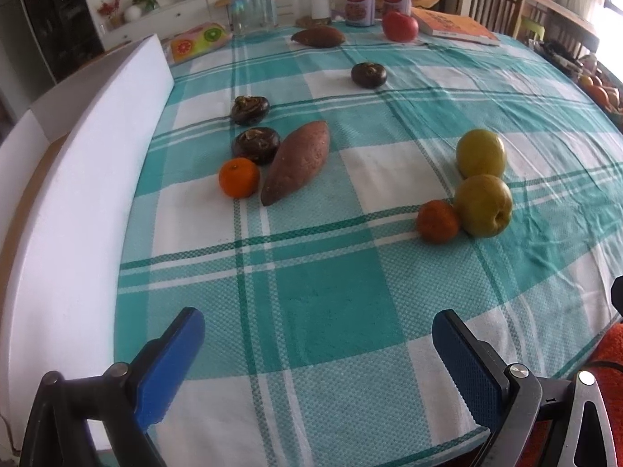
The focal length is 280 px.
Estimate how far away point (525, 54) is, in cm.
45.3
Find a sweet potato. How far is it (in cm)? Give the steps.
Position in the image: (301, 157)
Edges: (276, 154), (316, 174)
Span in the image = sqrt((316 - 276)^2 + (174 - 154)^2) = 45 px
Real span ≈ 3.5 cm
Distance = focal length * real span / span in the image = 280 * 3.5 / 45 = 21.8 cm
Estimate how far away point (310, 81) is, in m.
0.327
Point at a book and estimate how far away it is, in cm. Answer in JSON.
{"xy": [439, 24], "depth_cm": 43.8}
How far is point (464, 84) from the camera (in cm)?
32.6
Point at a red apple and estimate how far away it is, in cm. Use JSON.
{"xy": [399, 26], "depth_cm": 38.3}
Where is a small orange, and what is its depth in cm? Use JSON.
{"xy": [238, 175], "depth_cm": 21.1}
